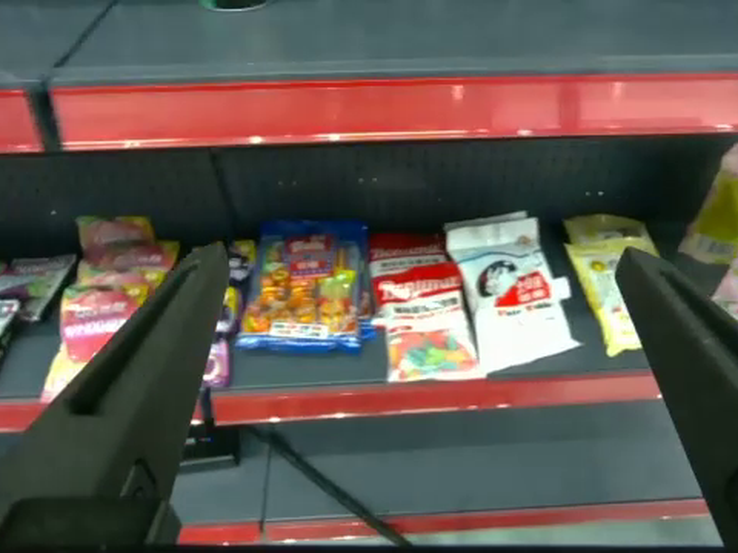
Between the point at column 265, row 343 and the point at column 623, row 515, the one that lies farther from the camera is the point at column 623, row 515.
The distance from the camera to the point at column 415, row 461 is 95.5 centimetres.
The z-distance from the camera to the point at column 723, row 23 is 36.5 centimetres.
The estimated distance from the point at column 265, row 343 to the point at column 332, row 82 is 39.7 centimetres.
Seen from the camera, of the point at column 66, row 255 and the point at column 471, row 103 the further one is the point at column 66, row 255.
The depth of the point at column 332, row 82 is 33.4 centimetres.
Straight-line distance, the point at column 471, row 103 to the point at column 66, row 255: 76.3 centimetres.
